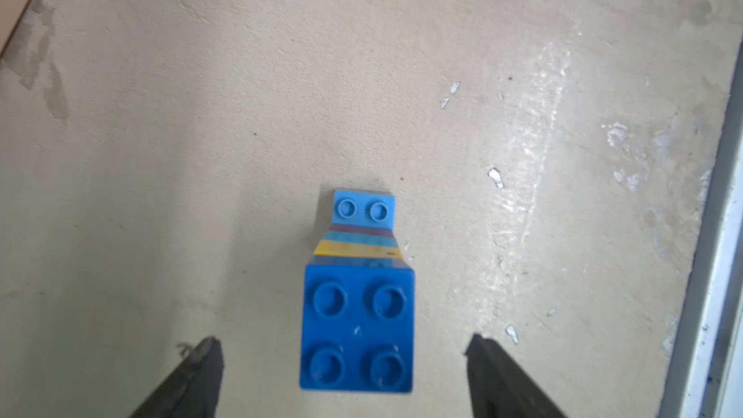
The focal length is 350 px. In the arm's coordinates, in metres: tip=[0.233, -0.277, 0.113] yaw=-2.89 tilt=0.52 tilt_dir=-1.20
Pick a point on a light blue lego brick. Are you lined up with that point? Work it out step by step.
Light blue lego brick: at (359, 209)
Spot straight below the gripper: (352, 355)
Offset right in the image ≈ -0.001 m
Offset up in the image ≈ 0.030 m
Image right, in the arm's axes = (cos(yaw), sin(yaw)) = (cos(-2.89), sin(-2.89)) = (-0.969, -0.249)
Image up, in the arm's axes = (-sin(yaw), cos(yaw)) = (0.249, -0.969)
Move = offset right × image right + offset up × image up = -0.001 × (-0.969, -0.249) + 0.030 × (0.249, -0.969) = (0.008, -0.029) m
Goal = tip + move = (0.233, -0.277) + (0.008, -0.029) = (0.241, -0.306) m
Length of the move = √(0.008² + (-0.029)²) = 0.030 m
Lined up (within 0.02 m)? 0.030 ≥ 0.02, so no
